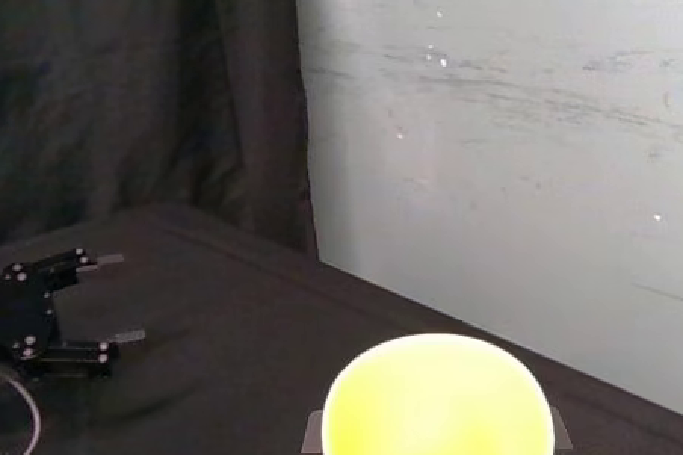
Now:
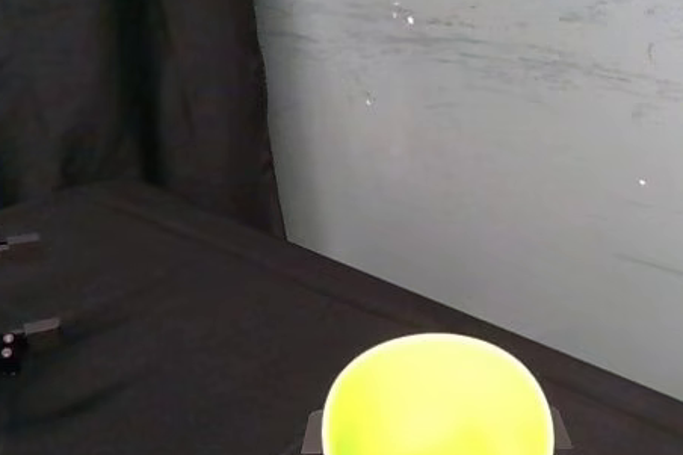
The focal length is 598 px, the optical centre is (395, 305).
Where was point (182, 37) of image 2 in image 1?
[231, 74]
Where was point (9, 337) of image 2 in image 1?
[104, 345]
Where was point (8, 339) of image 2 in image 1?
[103, 347]
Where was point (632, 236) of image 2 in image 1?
[648, 267]
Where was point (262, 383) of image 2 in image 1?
[311, 392]
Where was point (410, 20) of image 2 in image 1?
[443, 62]
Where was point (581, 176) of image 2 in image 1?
[600, 210]
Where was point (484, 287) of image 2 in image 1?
[506, 312]
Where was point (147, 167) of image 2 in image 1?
[193, 191]
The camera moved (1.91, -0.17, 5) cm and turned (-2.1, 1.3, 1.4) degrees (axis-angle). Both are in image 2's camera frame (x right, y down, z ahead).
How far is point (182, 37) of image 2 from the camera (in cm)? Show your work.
Same point in image 1: (231, 74)
Lens distortion: small
Without the rotation = (231, 74) rotated by (2.1, -1.3, -1.4) degrees = (208, 51)
Parallax in x = 208 - 182 = 26 px
Pixels from centre = 208 - 395 = -187 px
Depth = (focal length * move right - pixels from centre * move ahead) / parallax = (598 * 1.91 - (-187) * 5) / 26 = (1142.18 - (-935)) / 26 = 2077.18 / 26 = 79.9 cm
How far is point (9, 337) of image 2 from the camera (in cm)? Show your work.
Same point in image 1: (104, 345)
Lens distortion: small
Without the rotation = (104, 345) rotated by (2.1, -1.3, -1.4) degrees = (88, 331)
Parallax in x = 88 - 9 = 79 px
Pixels from centre = 88 - 395 = -307 px
Depth = (focal length * move right - pixels from centre * move ahead) / parallax = (598 * 1.91 - (-307) * 5) / 79 = (1142.18 - (-1535)) / 79 = 2677.18 / 79 = 33.9 cm
